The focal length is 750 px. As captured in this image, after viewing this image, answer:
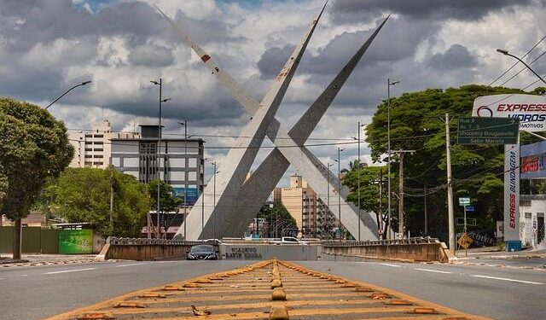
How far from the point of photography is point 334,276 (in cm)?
1605

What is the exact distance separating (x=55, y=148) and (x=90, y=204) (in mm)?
33444

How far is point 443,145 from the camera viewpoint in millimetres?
67562

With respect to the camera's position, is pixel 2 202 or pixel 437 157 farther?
pixel 437 157

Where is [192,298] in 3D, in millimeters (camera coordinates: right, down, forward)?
(-1137, 1950, 10648)

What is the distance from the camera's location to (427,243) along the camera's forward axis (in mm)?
44750

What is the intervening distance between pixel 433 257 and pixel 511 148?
15.9m

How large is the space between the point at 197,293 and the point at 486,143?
37.5 metres

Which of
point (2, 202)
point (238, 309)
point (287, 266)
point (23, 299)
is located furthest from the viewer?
point (2, 202)

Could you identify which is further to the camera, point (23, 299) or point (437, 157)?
point (437, 157)

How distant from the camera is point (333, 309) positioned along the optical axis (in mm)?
8914

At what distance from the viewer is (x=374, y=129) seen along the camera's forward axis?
77.7 m

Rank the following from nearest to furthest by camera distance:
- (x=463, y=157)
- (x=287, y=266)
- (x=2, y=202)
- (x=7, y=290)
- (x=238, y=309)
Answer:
1. (x=238, y=309)
2. (x=7, y=290)
3. (x=287, y=266)
4. (x=2, y=202)
5. (x=463, y=157)

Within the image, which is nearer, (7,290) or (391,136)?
(7,290)

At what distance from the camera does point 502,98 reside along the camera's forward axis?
5525 cm

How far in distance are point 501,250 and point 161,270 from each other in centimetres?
4126

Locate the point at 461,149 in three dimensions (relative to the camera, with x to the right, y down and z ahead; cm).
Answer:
(1673, -91, 6712)

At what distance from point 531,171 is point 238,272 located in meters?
44.9

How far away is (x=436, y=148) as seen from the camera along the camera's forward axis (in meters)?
69.1

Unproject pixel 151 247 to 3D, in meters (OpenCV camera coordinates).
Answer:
(-9.16, 6.56, 56.88)

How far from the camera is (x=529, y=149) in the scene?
59.0 m

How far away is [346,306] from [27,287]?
803 centimetres

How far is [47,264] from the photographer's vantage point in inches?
1326
